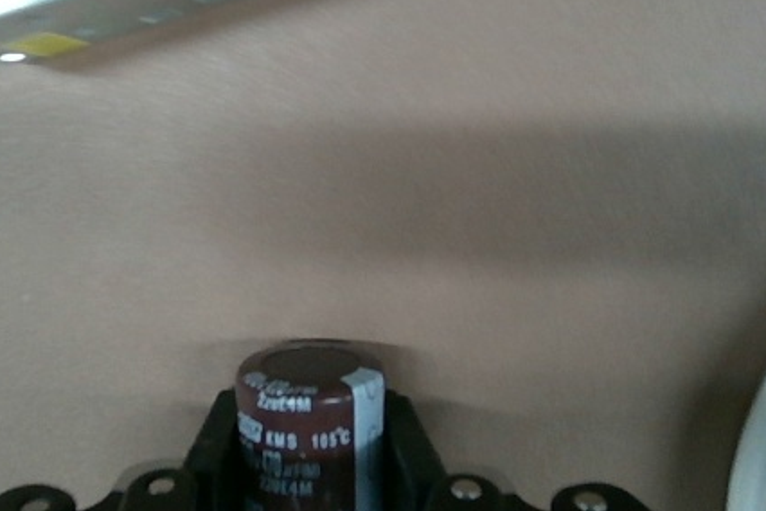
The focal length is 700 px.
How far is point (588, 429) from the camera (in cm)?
15.5
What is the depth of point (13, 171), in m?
0.157
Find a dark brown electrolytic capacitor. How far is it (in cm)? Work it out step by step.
Pixel: (304, 465)
Edges: (249, 479), (382, 479)
Size in pixels = 382 - 249 = 133 px
Physical size ≈ 2.5 cm
Distance from the camera = focal length · physical size / size in pixels = 700 · 2.5 / 133 = 13.2 cm
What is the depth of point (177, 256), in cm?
15.7
